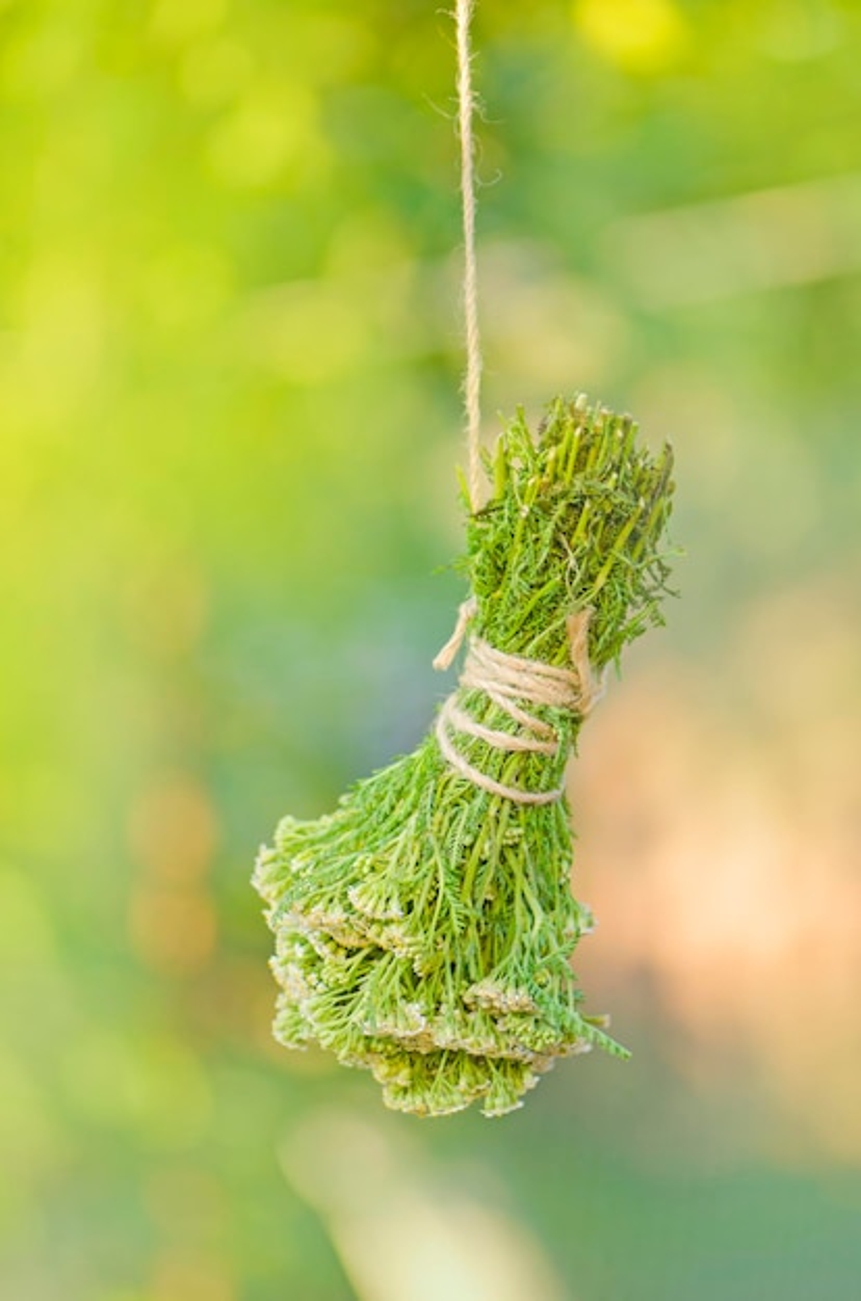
### How long is the dried yarrow bundle at (479, 797) in reality? Spell it out.
Twenty-four centimetres

### How far into the scene is the dried yarrow bundle at (479, 797), counting from the camera? Spell it out.
Sixty-nine centimetres

